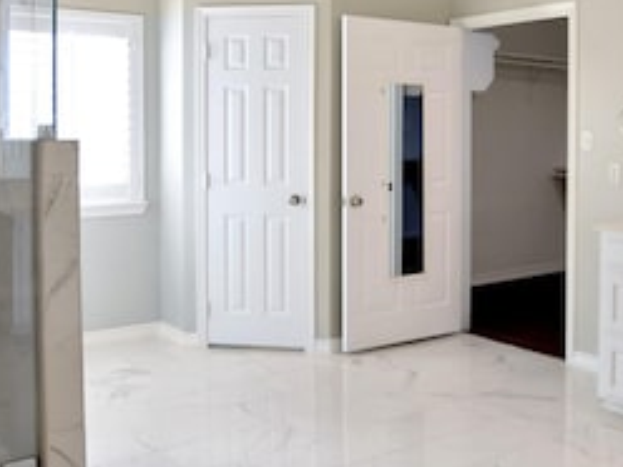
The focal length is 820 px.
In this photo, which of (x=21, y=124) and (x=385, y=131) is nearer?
(x=21, y=124)

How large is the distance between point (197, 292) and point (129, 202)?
0.72 meters

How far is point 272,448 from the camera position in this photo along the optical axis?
137 inches

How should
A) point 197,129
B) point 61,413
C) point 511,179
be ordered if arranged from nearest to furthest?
1. point 61,413
2. point 197,129
3. point 511,179

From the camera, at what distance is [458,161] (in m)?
5.18

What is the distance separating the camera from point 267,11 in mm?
4735

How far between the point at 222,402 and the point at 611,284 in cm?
191

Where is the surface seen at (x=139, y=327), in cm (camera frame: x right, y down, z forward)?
(-106, 57, 529)

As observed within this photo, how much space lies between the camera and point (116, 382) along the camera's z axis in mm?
4414

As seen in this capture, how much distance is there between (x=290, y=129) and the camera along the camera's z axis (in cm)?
482

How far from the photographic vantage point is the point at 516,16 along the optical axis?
4719 mm

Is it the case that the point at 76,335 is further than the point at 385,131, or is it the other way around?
the point at 385,131

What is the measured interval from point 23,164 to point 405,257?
2.66 meters

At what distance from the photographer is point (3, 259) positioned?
10.3 feet

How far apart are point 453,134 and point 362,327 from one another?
1345 mm

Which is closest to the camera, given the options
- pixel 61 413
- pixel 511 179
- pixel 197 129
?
pixel 61 413

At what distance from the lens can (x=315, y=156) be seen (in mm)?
4798

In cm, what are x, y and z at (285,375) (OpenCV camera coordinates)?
(-13, 74, 448)

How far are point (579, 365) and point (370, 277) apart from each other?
4.21 feet

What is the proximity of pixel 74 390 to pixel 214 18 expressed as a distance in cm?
257

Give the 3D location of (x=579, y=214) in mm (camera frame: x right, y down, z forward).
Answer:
(1499, -111, 4497)

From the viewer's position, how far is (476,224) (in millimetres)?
6742

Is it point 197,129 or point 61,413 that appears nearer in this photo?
point 61,413
